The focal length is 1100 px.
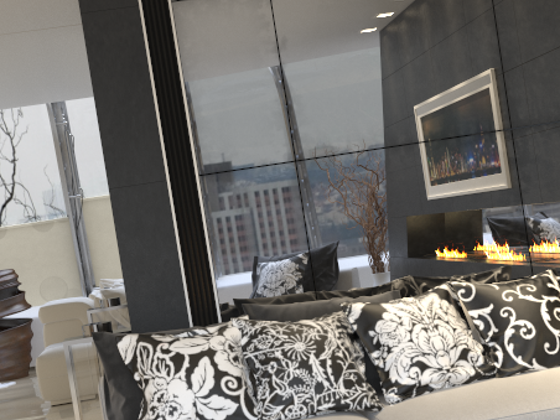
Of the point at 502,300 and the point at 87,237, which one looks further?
the point at 87,237

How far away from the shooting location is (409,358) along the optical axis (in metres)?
4.81

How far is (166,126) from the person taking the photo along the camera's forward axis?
551 centimetres

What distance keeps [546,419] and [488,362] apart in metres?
0.73

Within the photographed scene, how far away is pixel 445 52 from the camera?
5705mm

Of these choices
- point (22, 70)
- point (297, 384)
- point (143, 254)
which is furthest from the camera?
point (22, 70)

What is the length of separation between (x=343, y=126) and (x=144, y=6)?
117 cm

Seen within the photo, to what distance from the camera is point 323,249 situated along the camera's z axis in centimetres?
560

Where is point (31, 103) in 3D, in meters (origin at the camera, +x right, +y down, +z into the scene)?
(-2.58, -1.10, 11.47)

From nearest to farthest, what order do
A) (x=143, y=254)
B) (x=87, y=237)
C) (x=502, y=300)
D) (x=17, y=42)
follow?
(x=502, y=300) → (x=143, y=254) → (x=17, y=42) → (x=87, y=237)

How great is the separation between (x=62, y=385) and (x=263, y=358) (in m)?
5.14

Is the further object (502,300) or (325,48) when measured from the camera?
(325,48)

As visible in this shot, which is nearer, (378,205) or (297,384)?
(297,384)

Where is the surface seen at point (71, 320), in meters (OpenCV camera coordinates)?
(-1.99, 1.05, 10.44)

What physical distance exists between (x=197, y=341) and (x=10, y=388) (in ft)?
23.5

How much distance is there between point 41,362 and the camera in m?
9.48

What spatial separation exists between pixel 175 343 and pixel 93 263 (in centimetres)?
872

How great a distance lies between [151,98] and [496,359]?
2.11 metres

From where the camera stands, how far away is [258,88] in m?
5.58

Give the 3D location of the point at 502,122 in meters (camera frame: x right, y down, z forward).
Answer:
(1.15, -0.45, 5.73)

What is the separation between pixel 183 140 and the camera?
5.53 m

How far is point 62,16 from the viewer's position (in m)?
7.54

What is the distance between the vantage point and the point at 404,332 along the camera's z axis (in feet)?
16.0
